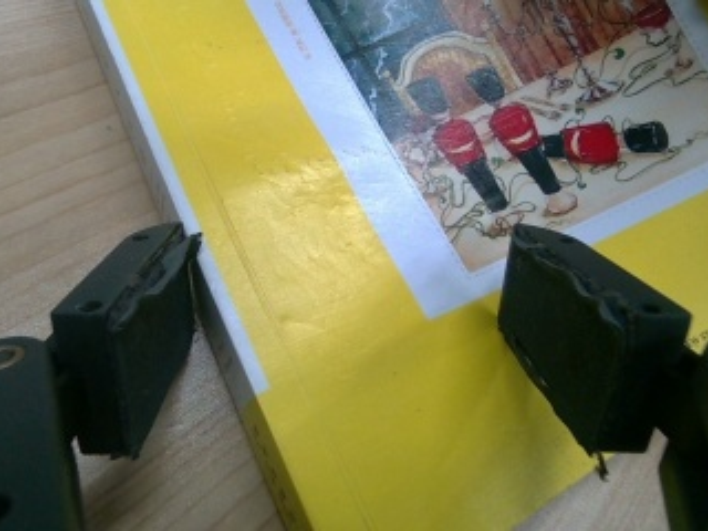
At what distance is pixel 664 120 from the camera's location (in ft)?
0.47

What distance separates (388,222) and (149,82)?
6.5cm

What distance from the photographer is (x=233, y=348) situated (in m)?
0.09

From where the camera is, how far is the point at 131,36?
0.373 ft

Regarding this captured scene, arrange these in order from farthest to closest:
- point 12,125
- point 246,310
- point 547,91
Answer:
point 547,91
point 12,125
point 246,310

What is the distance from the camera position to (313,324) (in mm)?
92

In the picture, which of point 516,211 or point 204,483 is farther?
point 516,211

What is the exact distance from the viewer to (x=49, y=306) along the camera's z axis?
9.2 centimetres

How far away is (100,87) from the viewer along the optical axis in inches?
4.85

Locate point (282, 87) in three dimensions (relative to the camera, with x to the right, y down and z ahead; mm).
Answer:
(-18, -45, 119)

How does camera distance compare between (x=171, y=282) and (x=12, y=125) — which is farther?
(x=12, y=125)

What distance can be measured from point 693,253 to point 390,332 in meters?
0.07

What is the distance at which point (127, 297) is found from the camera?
64mm

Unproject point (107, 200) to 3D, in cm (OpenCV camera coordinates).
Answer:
(-5.8, -1.5, 10.8)

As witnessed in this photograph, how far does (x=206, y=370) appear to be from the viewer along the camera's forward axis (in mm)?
96

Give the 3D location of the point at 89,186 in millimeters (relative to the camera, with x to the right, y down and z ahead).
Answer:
(-63, -19, 108)

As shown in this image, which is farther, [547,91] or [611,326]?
[547,91]

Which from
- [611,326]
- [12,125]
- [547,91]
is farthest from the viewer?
[547,91]

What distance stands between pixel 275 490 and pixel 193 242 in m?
0.05

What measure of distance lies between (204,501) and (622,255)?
10.0 cm

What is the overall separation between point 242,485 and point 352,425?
2.5 cm

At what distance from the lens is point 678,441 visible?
6.4 centimetres

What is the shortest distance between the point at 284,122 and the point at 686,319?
8.7 cm
